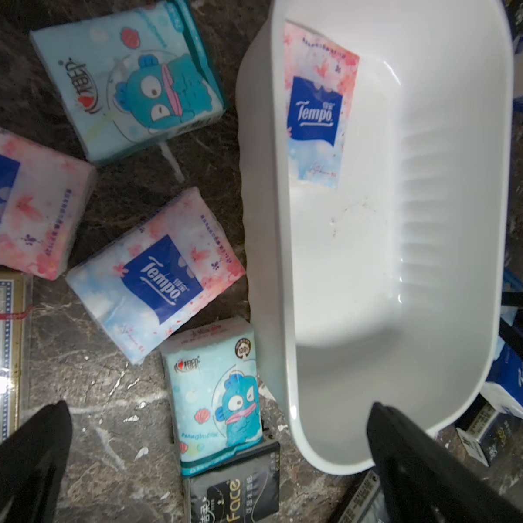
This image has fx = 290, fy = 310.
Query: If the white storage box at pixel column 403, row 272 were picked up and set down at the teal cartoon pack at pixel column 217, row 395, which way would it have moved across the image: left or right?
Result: Left.
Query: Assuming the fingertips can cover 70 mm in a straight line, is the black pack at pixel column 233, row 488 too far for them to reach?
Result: Yes.
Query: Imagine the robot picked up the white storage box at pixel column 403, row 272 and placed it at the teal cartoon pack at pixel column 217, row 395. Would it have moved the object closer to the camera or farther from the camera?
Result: Closer.
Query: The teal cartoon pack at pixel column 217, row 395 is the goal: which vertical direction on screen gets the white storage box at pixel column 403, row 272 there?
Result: Down.
